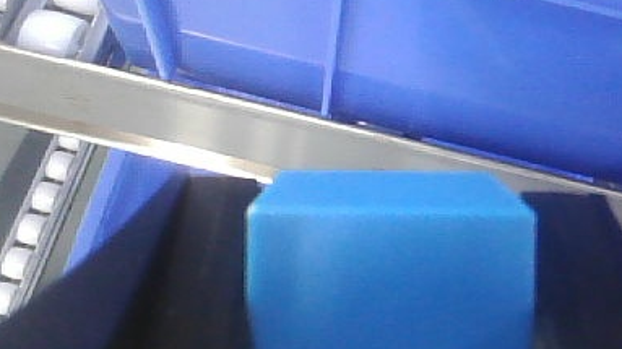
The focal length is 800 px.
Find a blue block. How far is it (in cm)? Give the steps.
Pixel: (390, 280)
Opposite edges: (254, 332), (530, 332)
Apparent size = 530 - 254 = 276 px
Actual size ~ 3.2 cm
Depth = focal length * actual size / apparent size = 800 * 3.2 / 276 = 9.3 cm
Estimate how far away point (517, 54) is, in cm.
26.2
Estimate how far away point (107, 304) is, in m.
0.083
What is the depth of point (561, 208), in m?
0.110
